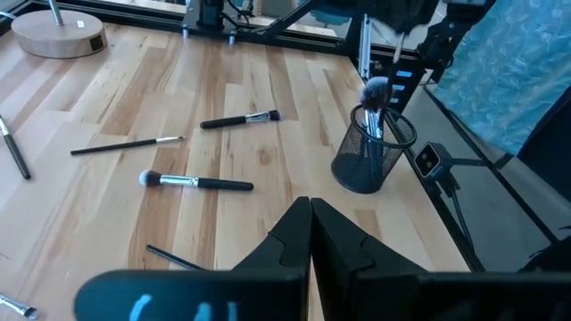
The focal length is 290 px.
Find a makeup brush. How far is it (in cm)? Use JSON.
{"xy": [152, 178], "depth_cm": 35.6}
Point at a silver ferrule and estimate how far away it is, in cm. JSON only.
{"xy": [169, 179], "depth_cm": 36.3}
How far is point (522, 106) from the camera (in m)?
1.96
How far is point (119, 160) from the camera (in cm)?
37.9
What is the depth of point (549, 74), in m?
1.81
